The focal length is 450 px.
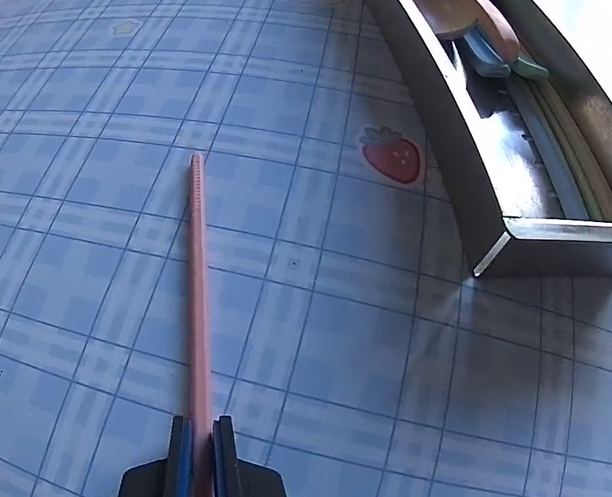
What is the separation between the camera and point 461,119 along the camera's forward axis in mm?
143

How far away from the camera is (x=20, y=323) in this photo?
136 millimetres

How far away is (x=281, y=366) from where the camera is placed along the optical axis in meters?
0.14

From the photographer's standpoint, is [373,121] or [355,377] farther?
[373,121]

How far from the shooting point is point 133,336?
0.14 meters

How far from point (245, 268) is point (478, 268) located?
0.08 m

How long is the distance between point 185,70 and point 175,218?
89 mm

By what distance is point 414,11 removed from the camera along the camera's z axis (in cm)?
17.4

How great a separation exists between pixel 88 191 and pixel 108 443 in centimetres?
10.0

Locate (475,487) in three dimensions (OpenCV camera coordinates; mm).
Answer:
(58, 71, 122)

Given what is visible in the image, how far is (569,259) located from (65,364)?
0.593 ft

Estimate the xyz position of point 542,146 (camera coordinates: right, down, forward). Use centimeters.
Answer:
(11.6, -5.2, 19.3)

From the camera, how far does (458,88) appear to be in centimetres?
14.8

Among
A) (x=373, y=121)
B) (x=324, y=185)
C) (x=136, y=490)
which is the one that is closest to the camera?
(x=136, y=490)

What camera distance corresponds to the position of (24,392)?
0.406 feet

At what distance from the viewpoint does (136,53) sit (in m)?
0.21

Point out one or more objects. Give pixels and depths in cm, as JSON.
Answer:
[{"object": "pink stick", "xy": [199, 295], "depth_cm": 14.4}, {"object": "metal tray", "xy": [430, 68], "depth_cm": 16.4}]

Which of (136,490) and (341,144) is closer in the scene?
(136,490)
